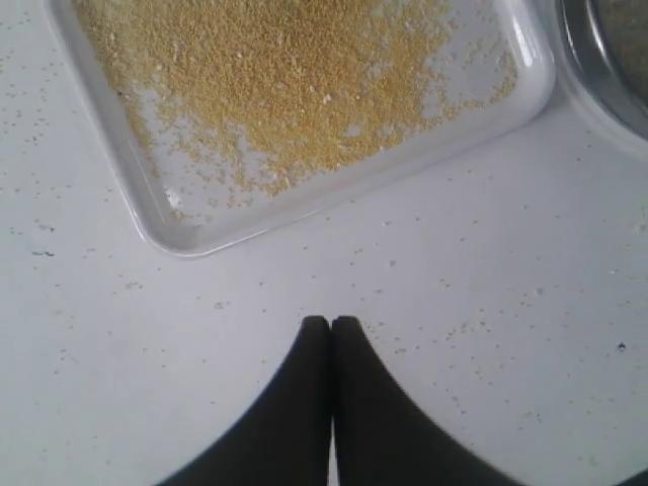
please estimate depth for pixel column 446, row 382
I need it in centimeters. 31.2 cm or so.
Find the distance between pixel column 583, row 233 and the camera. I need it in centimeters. Roughly 30.4 cm.
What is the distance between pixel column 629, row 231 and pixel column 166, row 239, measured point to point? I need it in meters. Estimated: 0.280 m.
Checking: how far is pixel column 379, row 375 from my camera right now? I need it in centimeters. It's 8.9 cm away.
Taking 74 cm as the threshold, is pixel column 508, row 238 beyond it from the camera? no
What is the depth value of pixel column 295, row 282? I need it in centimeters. It's about 31.4 cm away.
